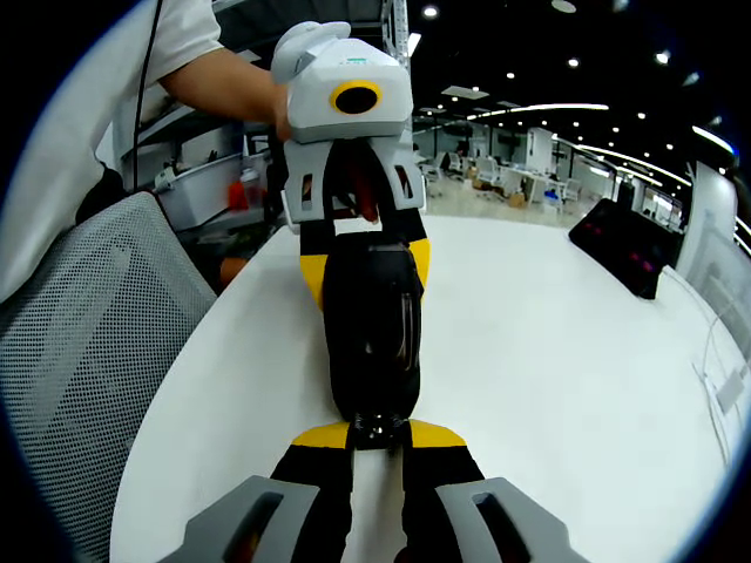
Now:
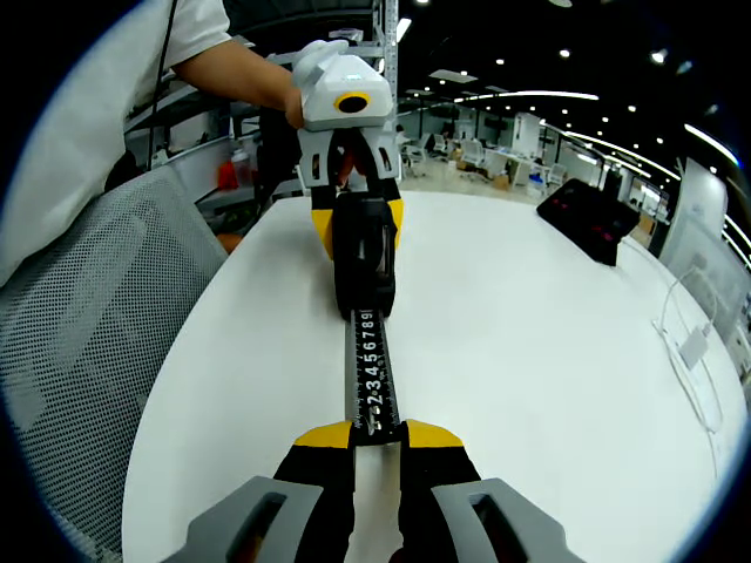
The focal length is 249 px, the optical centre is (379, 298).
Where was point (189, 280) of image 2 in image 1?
[174, 323]
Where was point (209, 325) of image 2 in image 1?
[185, 393]
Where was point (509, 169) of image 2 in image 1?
[525, 186]
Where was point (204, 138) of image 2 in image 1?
[213, 156]
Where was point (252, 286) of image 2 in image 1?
[237, 344]
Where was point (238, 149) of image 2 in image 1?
[248, 168]
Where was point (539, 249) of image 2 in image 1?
[578, 286]
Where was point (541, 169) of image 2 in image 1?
[556, 185]
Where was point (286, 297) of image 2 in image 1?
[275, 365]
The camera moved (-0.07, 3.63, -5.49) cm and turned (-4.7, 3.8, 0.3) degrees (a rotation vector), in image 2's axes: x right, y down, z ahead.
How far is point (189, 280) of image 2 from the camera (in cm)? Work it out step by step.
Same point in image 1: (174, 323)
Lens distortion: too large to triangulate
Depth: about 22.8 cm
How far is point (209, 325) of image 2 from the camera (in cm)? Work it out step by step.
Same point in image 1: (185, 393)
Lens distortion: too large to triangulate
Depth: about 18.3 cm
